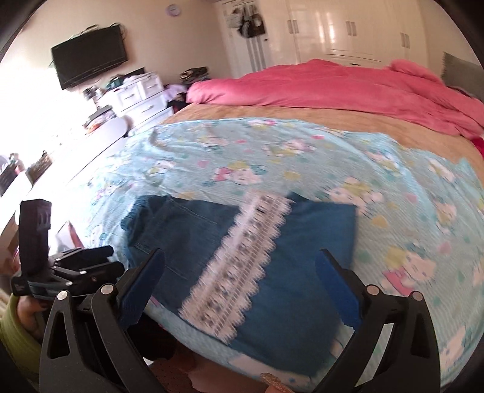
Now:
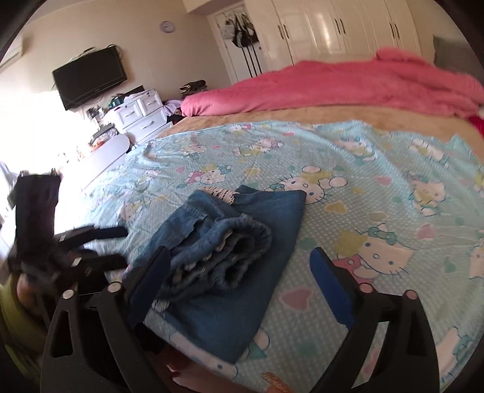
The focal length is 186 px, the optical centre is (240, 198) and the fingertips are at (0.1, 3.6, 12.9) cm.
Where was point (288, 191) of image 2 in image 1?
[340, 204]
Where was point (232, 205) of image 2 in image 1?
[289, 214]
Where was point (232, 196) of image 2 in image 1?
[289, 205]
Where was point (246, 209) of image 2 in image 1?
[301, 218]
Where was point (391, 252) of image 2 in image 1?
[423, 265]
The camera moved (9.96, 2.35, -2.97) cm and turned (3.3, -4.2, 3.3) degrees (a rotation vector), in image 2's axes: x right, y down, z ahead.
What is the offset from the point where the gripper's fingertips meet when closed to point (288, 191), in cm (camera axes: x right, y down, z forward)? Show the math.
Match in image 1: (340, 204)
Lens distortion: too large to triangulate
Depth ≈ 25.9 cm
Right of the camera ≈ 6.9 cm
Down from the camera ≈ -1.1 cm
Offset = (right, down, depth) − fingertips = (6.9, -1.1, 25.9) − (0.1, 3.6, 12.9) = (6.8, -4.7, 13.0) cm
Would the fingertips close on that exact spot? no
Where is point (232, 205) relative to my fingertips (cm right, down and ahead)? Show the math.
Match in image 1: (289, 214)
Lens distortion: small
With the camera's turn undone = (289, 214) rotated by (-3.3, 4.2, -3.3) degrees = (305, 222)
Disparity in x = 305 − 232 = 73 px
Pixels from centre = 305 − 240 = 65 px
Depth = (focal length × move right − pixels from centre × move ahead) / disparity = (186 × 9.96 − 65 × (-2.97)) / 73 = (1852.56 − (-193.05)) / 73 = 2045.61 / 73 = 28.0 cm
Right of the camera = (x − centre x) × depth / focal length = (232 − 240) × 28.0 / 186 = -1.2 cm
Down from the camera = (y − centre y) × depth / focal length = (205 − 198) × 28.0 / 186 = 1.1 cm
Offset = (right, down, depth) − fingertips = (-1.2, 1.1, 28.0) − (0.1, 3.6, 12.9) = (-1.3, -2.5, 15.1) cm
Would the fingertips close on that exact spot? no
